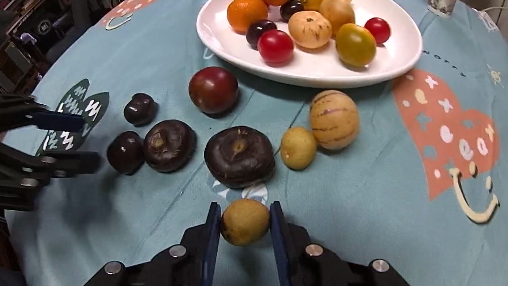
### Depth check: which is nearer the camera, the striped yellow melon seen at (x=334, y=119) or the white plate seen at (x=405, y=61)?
The striped yellow melon.

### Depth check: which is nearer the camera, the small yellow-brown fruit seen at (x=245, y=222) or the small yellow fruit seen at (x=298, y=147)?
The small yellow-brown fruit.

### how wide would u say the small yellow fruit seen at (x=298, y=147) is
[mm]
25 mm.

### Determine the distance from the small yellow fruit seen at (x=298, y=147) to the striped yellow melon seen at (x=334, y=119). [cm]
3 cm.

